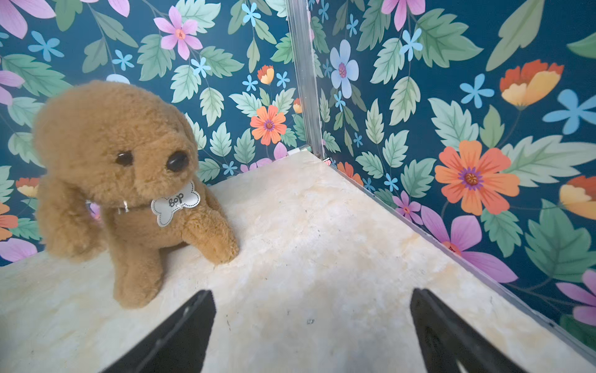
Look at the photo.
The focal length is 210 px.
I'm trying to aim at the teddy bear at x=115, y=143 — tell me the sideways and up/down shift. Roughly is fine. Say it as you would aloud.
left by seventeen centimetres / up by four centimetres
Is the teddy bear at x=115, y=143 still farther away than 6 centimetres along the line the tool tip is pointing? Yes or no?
yes
